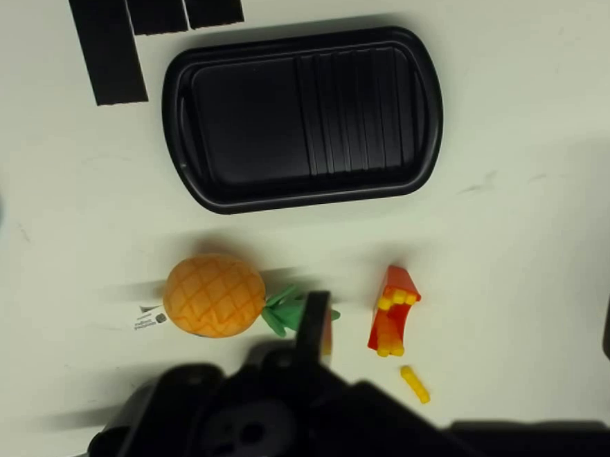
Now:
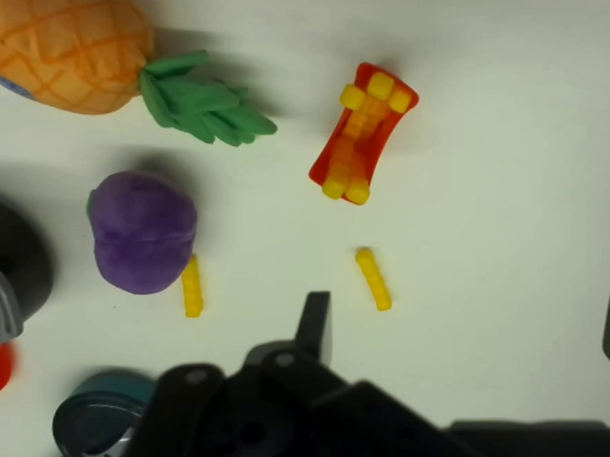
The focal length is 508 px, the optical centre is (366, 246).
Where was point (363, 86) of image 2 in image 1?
[389, 297]
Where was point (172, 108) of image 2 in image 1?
[282, 322]
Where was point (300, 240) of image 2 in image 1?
[364, 370]
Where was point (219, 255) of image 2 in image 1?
hidden
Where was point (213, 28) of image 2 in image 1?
[292, 265]
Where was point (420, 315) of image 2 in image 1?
[451, 399]
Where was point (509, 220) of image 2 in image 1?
[493, 331]
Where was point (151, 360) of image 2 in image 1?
out of view
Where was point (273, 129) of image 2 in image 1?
[338, 315]
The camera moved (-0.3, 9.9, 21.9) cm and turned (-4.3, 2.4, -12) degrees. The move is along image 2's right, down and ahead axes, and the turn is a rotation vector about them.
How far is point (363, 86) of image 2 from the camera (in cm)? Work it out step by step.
In image 1: (389, 297)
Lens distortion: small
With the camera's turn undone = (389, 297) rotated by (4.3, -2.4, 12) degrees = (361, 260)
Shift in y = 260 - 86 = 174 px
Pixels from centre = 260 - 246 = 14 px
Depth = (focal length × move down - pixels from centre × move ahead) / shift = (508 × 9.9 - 14 × 21.9) / 174 = (5029.2 - 306.6) / 174 = 4722.6 / 174 = 27.1 cm
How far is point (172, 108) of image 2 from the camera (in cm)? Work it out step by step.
In image 1: (282, 322)
Lens distortion: small
With the camera's turn undone = (282, 322) rotated by (4.3, -2.4, 12) degrees = (251, 263)
Shift in y = 263 - 108 = 155 px
Pixels from centre = 263 - 246 = 17 px
Depth = (focal length × move down - pixels from centre × move ahead) / shift = (508 × 9.9 - 17 × 21.9) / 155 = (5029.2 - 372.3) / 155 = 4656.9 / 155 = 30.0 cm
